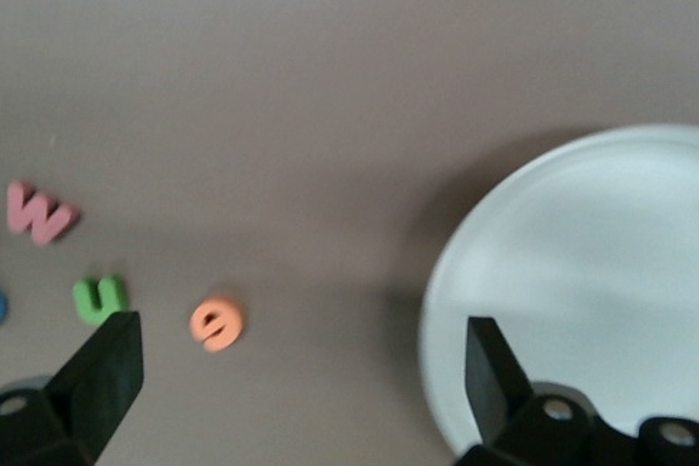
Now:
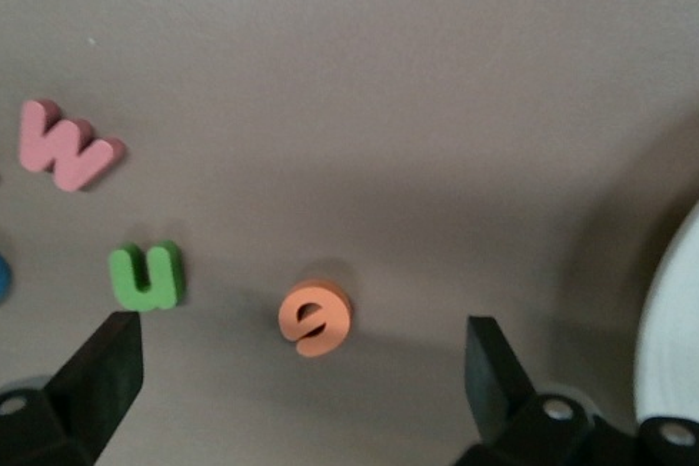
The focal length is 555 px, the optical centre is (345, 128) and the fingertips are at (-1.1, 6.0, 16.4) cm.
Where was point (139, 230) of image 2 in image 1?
[93, 268]
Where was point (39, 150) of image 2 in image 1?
[20, 216]
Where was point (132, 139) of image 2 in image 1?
[84, 205]
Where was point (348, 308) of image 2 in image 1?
[240, 315]
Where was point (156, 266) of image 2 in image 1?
[105, 292]
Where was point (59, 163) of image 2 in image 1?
[35, 224]
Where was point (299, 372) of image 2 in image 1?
[209, 361]
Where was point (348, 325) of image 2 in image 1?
[240, 327]
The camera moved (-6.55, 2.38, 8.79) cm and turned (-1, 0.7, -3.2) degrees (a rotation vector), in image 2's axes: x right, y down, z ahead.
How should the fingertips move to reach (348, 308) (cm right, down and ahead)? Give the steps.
Match in image 1: (240, 315)
Lens distortion: small
With the camera's turn undone = (240, 315) rotated by (1, -0.7, 3.2) degrees = (224, 298)
Shift in x = 224 - 348 = -124 px
Pixels from centre = 224 - 345 = -121 px
Depth = (focal length × move right - pixels from centre × move ahead) / shift = (555 × (-6.55) - (-121) × 8.79) / (-124) = (-3635.25 - (-1063.59)) / (-124) = -2571.66 / (-124) = 20.7 cm
Right of the camera = (x - centre x) × depth / focal length = (348 - 345) × 20.7 / 555 = 0.1 cm
Down from the camera = (y - centre y) × depth / focal length = (308 - 128) × 20.7 / 555 = 6.7 cm
Offset = (right, down, depth) - fingertips = (0.1, 6.7, 20.7) - (-1.1, 6.0, 16.4) = (1.2, 0.7, 4.3) cm
Between the fingers? no
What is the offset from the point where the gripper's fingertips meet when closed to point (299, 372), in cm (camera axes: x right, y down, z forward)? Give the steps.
Match in image 1: (209, 361)
Lens distortion: small
With the camera's turn undone = (209, 361) rotated by (1, -0.7, 3.2) degrees = (190, 342)
Shift in x = 190 - 299 = -109 px
Pixels from centre = 190 - 345 = -155 px
Depth = (focal length × move right - pixels from centre × move ahead) / shift = (555 × (-6.55) - (-155) × 8.79) / (-109) = (-3635.25 - (-1362.45)) / (-109) = -2272.8 / (-109) = 20.9 cm
Right of the camera = (x - centre x) × depth / focal length = (299 - 345) × 20.9 / 555 = -1.7 cm
Down from the camera = (y - centre y) × depth / focal length = (372 - 128) × 20.9 / 555 = 9.2 cm
Offset = (right, down, depth) - fingertips = (-1.7, 9.2, 20.9) - (-1.1, 6.0, 16.4) = (-0.6, 3.2, 4.5) cm
Between the fingers? no
